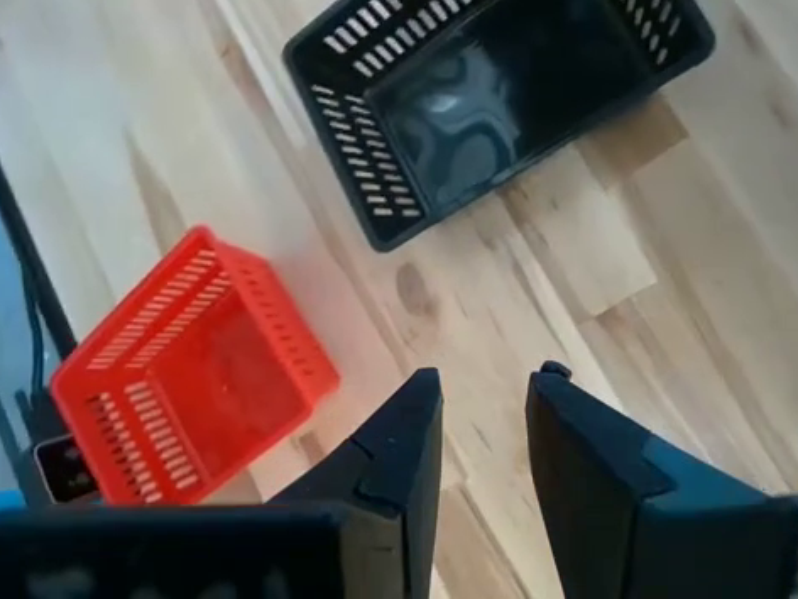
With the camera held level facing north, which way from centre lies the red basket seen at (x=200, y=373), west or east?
west
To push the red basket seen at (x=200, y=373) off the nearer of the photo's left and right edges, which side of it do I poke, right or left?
right
